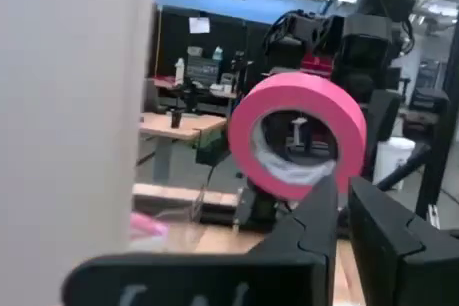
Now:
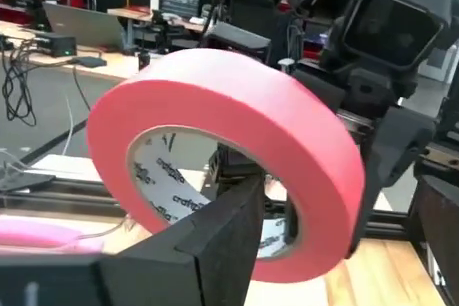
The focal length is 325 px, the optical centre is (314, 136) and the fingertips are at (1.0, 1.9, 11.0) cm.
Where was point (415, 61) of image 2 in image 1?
[382, 66]
